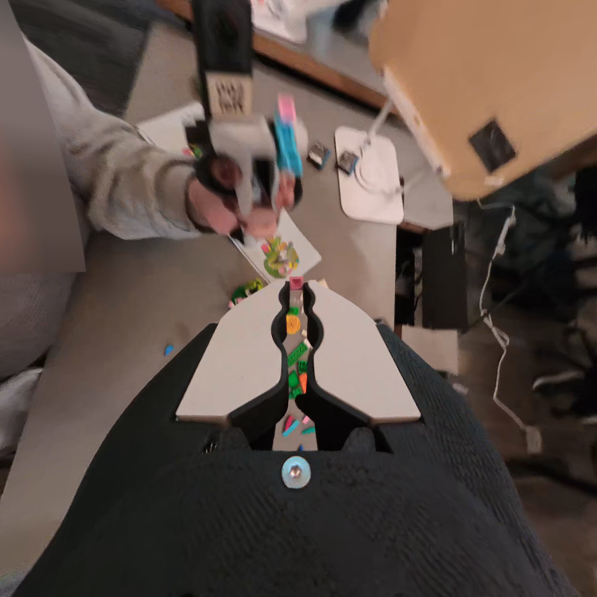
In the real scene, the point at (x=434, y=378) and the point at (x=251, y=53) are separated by 277 mm, point to point.
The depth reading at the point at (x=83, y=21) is 1171 mm.
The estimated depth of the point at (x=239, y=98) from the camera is 230 mm.
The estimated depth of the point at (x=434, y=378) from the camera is 74 mm.
